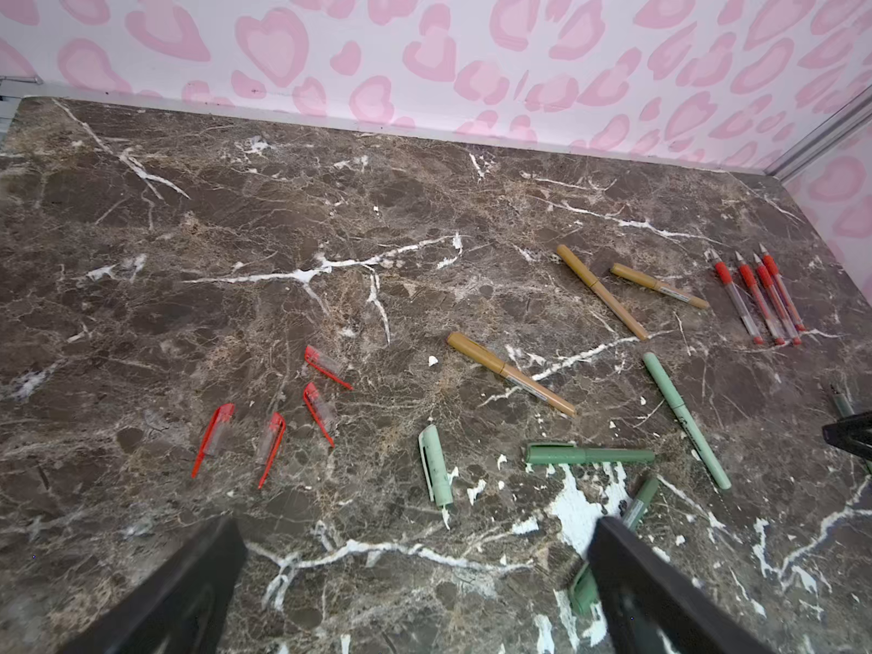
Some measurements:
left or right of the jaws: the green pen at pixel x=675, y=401 Right.
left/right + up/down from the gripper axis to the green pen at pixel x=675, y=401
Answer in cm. Right 27.9 cm, then down 14.9 cm.
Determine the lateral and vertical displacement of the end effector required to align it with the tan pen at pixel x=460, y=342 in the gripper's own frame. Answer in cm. Right 5.0 cm, then down 8.1 cm.
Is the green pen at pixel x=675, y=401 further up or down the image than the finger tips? Up.
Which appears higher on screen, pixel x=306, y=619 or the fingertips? The fingertips.
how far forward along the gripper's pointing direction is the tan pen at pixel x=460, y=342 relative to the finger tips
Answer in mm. About 243 mm.
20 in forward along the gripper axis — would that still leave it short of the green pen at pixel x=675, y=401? No.
